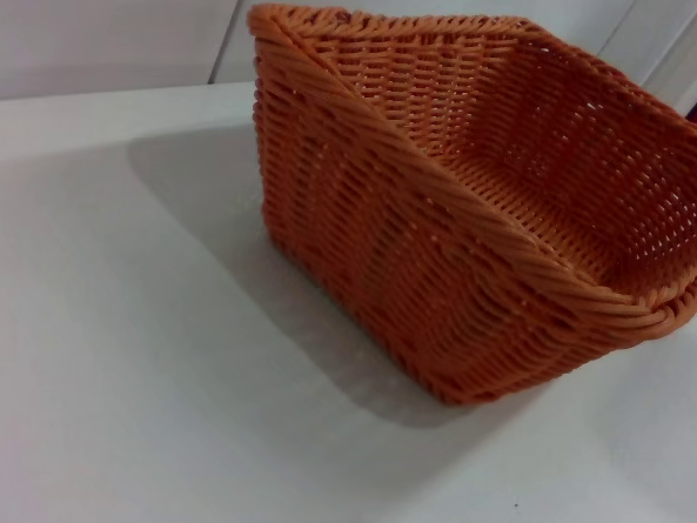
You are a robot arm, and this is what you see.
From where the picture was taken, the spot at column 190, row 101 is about 39.8 cm away.
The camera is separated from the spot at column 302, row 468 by 23.8 cm.
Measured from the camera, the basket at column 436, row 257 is 24.7 cm away.
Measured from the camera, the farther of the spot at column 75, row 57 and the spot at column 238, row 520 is the spot at column 75, row 57.
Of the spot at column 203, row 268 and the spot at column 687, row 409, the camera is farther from the spot at column 687, row 409.
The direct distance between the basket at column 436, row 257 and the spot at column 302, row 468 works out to 8.4 cm.
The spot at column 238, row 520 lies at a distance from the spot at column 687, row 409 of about 26.0 cm.
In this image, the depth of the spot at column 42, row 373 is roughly 22.4 cm.
